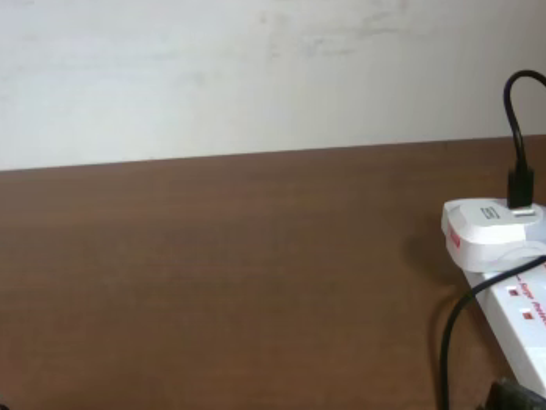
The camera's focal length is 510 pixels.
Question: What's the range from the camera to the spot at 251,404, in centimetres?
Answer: 29.5 cm

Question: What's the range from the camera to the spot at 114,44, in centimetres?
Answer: 56.6 cm

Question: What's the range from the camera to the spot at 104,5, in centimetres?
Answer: 54.6 cm

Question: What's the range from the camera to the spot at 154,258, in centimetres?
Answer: 43.4 cm

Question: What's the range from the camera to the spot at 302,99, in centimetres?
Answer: 59.9 cm

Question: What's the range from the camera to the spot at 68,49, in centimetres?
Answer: 56.7 cm

